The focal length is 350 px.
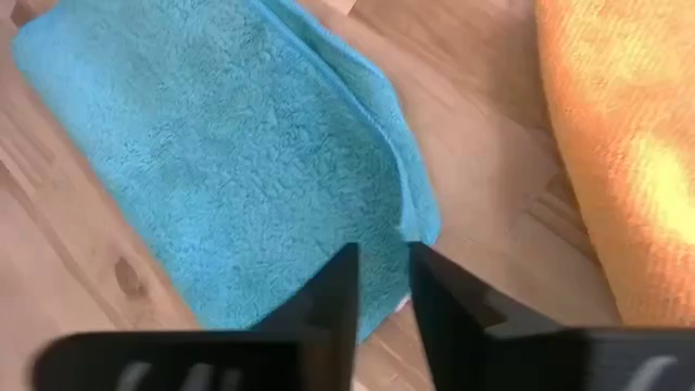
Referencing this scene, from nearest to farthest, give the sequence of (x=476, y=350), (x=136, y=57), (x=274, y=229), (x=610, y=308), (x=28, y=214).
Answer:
1. (x=476, y=350)
2. (x=610, y=308)
3. (x=274, y=229)
4. (x=136, y=57)
5. (x=28, y=214)

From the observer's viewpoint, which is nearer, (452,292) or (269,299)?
(452,292)

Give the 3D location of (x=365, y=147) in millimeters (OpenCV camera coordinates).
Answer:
(5, -22, 160)

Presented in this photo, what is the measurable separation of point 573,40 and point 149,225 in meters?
0.23

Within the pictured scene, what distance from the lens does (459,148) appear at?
0.15 metres

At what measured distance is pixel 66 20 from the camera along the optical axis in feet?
0.77

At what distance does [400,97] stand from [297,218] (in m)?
0.08

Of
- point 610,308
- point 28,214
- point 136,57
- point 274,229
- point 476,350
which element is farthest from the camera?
point 28,214

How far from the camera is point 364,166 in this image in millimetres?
160

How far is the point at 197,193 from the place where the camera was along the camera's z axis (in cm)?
19.5

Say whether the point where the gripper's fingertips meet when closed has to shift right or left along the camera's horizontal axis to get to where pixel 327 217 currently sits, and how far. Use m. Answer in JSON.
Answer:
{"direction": "left", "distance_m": 0.023}

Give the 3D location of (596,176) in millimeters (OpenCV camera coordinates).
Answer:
(78, -7, 113)

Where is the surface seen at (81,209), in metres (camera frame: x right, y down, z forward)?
(-0.181, 0.008, 0.232)

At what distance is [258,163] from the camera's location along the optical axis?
18.1 centimetres

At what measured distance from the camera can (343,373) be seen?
0.239ft

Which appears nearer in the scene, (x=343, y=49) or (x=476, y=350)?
(x=476, y=350)

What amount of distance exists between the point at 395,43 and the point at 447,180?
6.7 centimetres

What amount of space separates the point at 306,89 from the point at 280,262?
86mm

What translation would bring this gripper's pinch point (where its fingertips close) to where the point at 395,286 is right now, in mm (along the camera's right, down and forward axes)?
(8, 21, 46)

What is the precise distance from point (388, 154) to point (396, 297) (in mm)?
63

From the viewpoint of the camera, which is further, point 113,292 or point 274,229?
point 113,292

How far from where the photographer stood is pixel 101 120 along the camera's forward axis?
22.2cm

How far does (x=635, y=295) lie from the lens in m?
0.11

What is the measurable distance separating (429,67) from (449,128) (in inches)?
1.14

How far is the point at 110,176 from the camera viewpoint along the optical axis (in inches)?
8.62

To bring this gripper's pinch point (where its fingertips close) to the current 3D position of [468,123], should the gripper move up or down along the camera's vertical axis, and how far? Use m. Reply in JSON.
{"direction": "up", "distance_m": 0.050}

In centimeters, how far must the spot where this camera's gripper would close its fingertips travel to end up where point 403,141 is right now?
6.3
